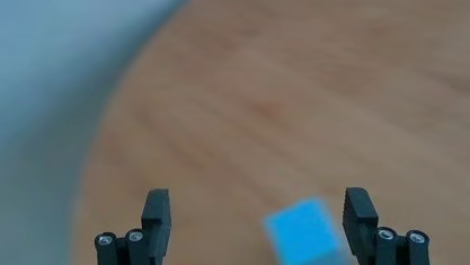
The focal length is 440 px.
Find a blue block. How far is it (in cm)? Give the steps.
Position in the image: (308, 245)
Endpoints: (278, 256), (336, 230)
Apparent span = sqrt((336 - 278)^2 + (256 - 230)^2) = 64 px
Actual span ≈ 3.1 cm
Distance from the camera = focal length * actual span / apparent span = 440 * 3.1 / 64 = 21.3 cm
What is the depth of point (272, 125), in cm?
31.7
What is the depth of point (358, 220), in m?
0.15
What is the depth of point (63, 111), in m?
0.51
